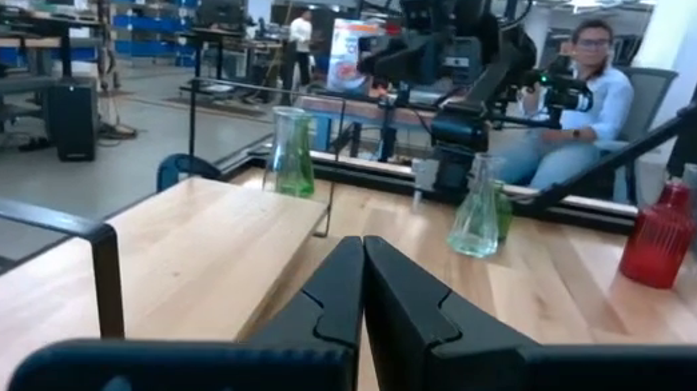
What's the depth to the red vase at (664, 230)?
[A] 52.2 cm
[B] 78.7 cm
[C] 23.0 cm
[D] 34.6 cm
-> [A] 52.2 cm
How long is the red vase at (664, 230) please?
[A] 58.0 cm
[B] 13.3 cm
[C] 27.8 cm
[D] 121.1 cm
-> [B] 13.3 cm
